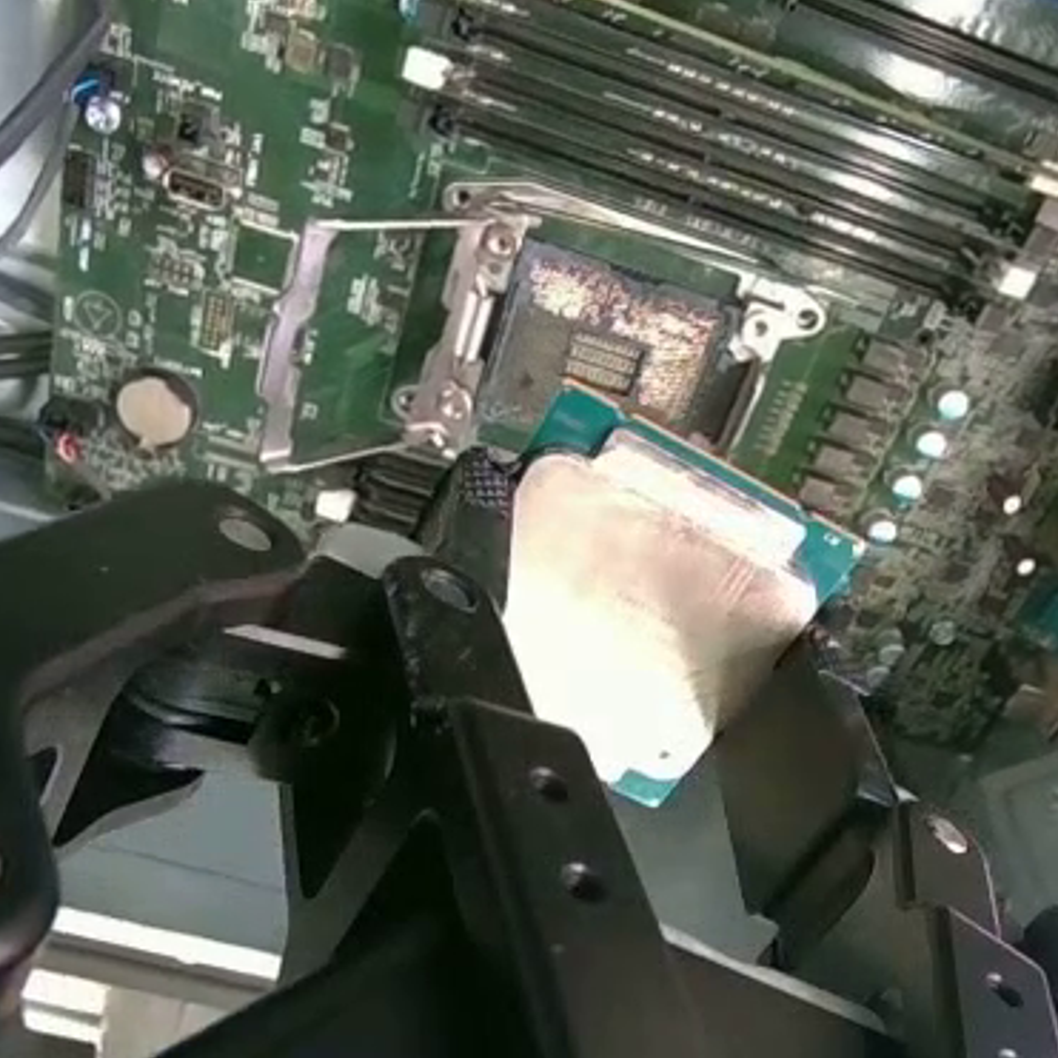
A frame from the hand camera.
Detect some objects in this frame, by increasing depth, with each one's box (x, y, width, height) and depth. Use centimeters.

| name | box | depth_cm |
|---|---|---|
| black RAM slot | [473, 57, 517, 200] | 26.2 |
| black RAM slot | [462, 0, 573, 237] | 27.0 |
| black RAM slot | [445, 94, 533, 217] | 27.3 |
| metal CPU socket | [479, 242, 262, 194] | 29.3 |

